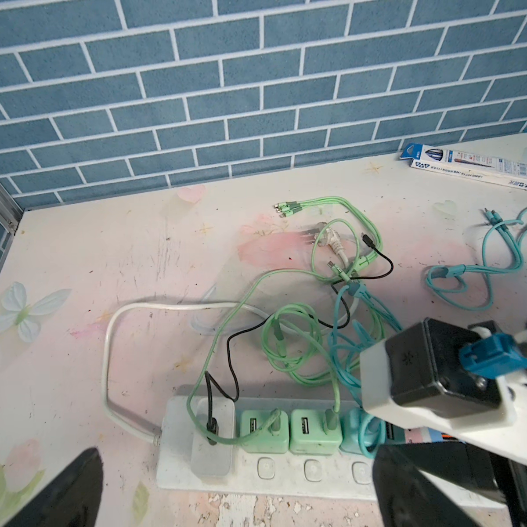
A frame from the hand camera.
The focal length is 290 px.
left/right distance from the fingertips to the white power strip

Right 9.5 centimetres.

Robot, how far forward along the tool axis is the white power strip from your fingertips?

10.6 centimetres.

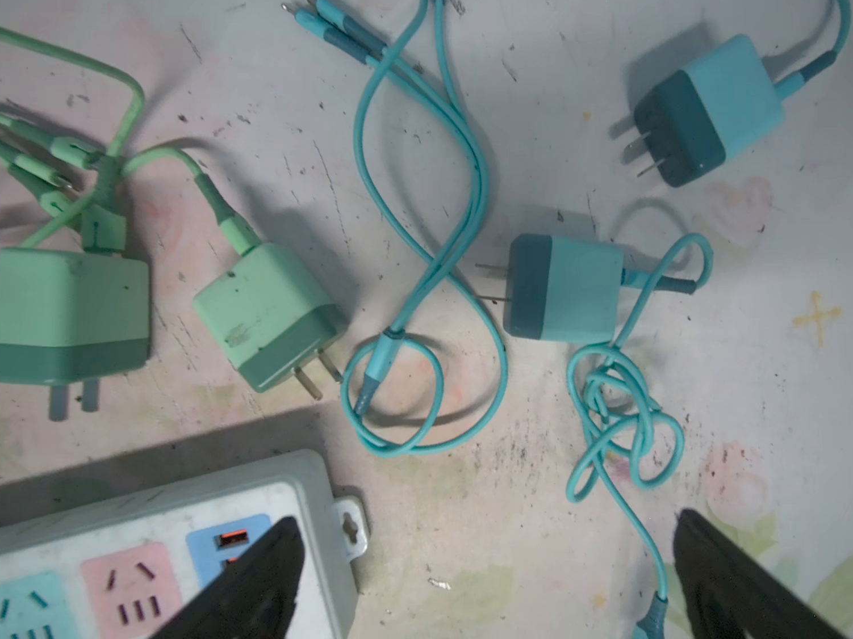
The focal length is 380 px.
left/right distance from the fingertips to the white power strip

Left 15.3 centimetres.

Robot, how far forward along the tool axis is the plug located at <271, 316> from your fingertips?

7.5 centimetres.

